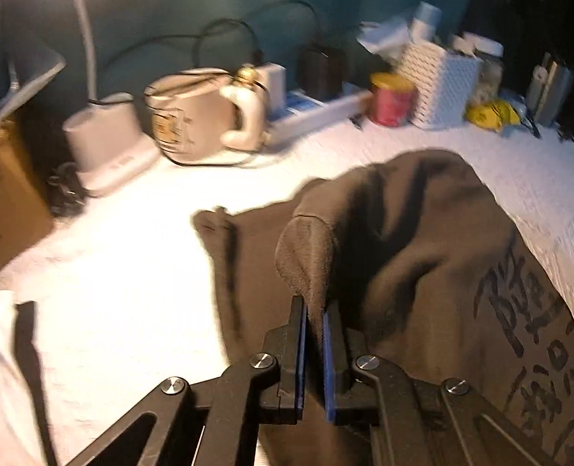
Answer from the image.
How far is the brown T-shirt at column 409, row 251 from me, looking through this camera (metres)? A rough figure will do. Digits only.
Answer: 0.17
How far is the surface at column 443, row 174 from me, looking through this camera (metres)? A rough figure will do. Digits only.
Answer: 0.22
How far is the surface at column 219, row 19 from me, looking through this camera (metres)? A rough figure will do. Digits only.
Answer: 0.25
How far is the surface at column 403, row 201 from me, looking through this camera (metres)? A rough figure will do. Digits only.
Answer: 0.19
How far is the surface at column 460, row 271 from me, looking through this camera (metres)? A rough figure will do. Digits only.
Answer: 0.16
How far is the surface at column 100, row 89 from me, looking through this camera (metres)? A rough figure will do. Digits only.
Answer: 0.26
